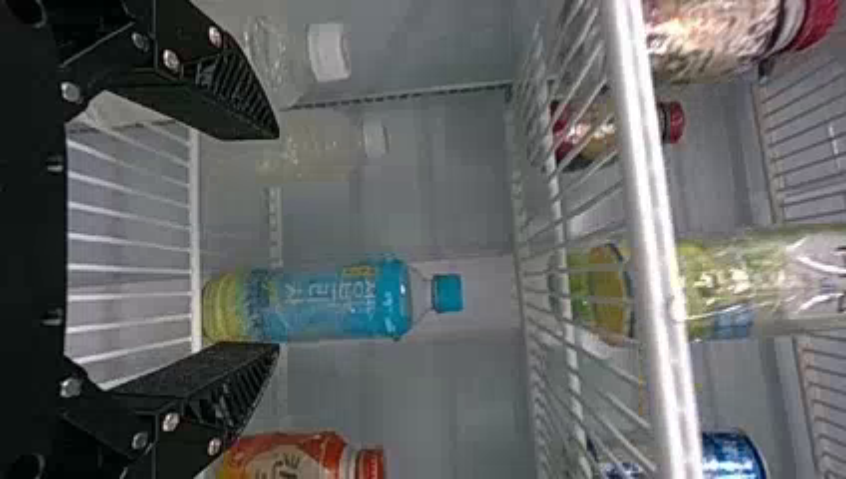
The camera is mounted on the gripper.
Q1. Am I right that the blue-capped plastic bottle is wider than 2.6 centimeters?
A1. yes

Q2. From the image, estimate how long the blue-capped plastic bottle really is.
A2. 20.1 centimeters

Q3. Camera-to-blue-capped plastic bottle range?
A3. 32.1 centimeters

